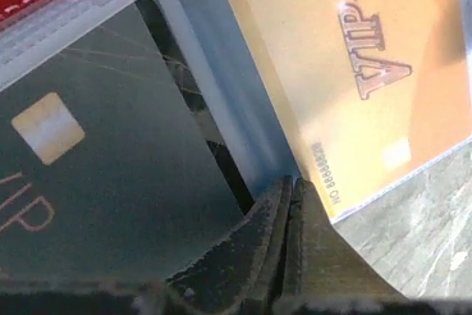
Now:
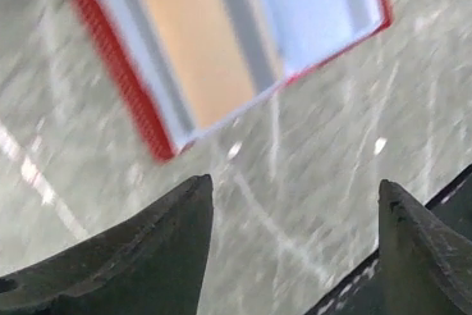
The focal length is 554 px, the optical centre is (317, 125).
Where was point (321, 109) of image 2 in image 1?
[372, 245]
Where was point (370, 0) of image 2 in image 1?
out of view
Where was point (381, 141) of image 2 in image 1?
[461, 255]
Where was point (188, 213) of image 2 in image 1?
on the gripper
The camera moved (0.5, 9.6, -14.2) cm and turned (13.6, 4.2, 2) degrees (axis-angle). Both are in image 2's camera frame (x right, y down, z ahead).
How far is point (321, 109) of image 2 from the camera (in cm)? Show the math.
Same point in image 1: (372, 245)
Lens distortion: small
Without the rotation = (372, 245) rotated by (-13.6, -4.2, -2) degrees = (341, 391)
Disparity in y = 391 - 109 = 282 px
Pixels from centre = 391 - 125 = 266 px
Depth = (focal length * move down - pixels from centre * move ahead) / disparity = (554 * 9.6 - 266 * (-14.2)) / 282 = (5318.4 - (-3777.2)) / 282 = 9095.6 / 282 = 32.3 cm
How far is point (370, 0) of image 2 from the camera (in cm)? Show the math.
Same point in image 1: out of view, so can't triangulate
Estimated depth ~ 30.7 cm
